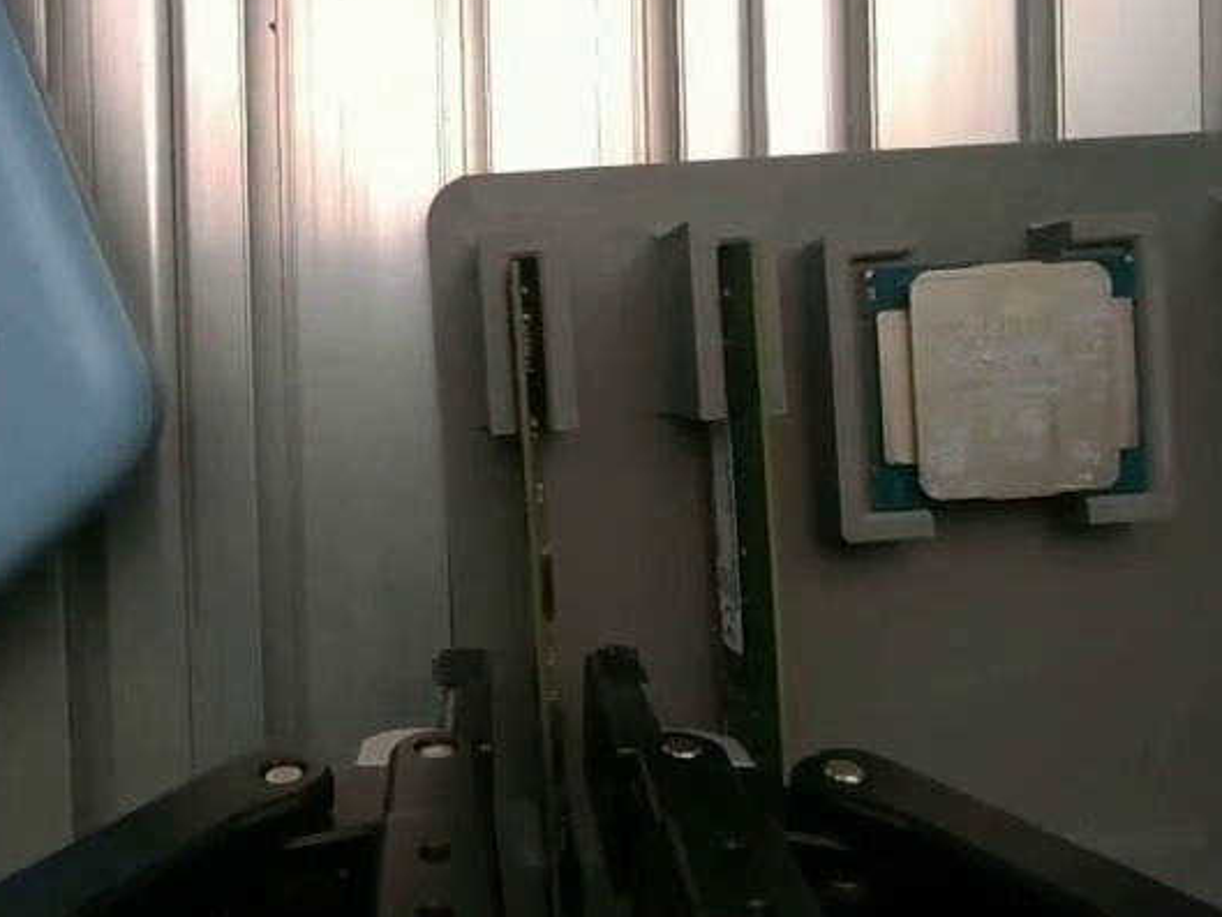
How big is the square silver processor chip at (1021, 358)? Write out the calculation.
Real size ≈ 4.3 cm
Edges: (1017, 265), (1028, 498)
Size in pixels = √((1028 − 1017)² + (498 − 265)²) = 233 px
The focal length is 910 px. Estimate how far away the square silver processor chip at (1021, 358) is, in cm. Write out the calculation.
Distance from the camera = focal length × real size / size in pixels = 910 × 4.3 / 233 = 16.8 cm
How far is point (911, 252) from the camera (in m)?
0.177
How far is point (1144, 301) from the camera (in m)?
0.169
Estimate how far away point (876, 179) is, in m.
0.181
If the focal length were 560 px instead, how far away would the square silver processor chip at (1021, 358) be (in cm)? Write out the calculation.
Distance from the camera = focal length × real size / size in pixels = 560 × 4.3 / 233 = 10.3 cm
